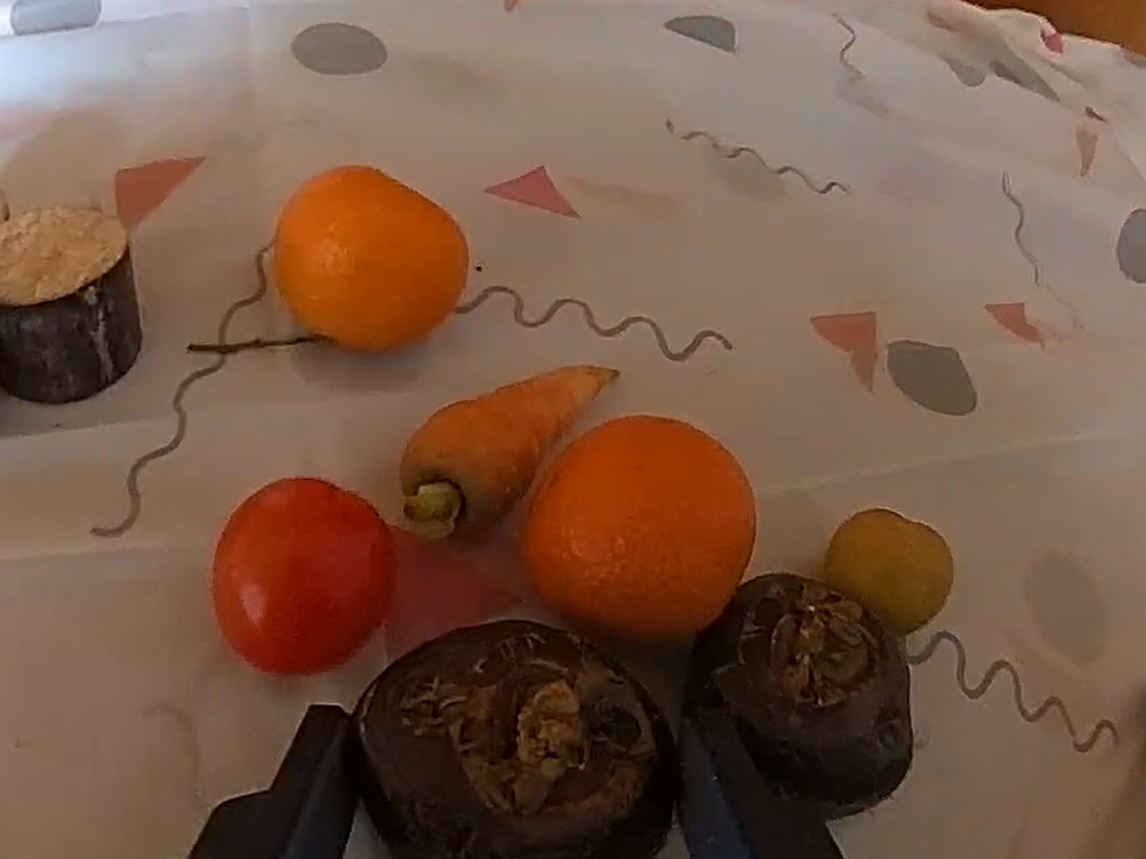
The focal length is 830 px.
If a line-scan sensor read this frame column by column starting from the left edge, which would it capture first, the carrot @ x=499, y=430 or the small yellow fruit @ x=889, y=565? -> The carrot.
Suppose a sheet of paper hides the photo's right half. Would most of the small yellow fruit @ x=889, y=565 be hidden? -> Yes.
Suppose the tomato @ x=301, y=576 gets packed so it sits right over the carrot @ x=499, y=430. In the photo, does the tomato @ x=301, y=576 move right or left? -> Right.
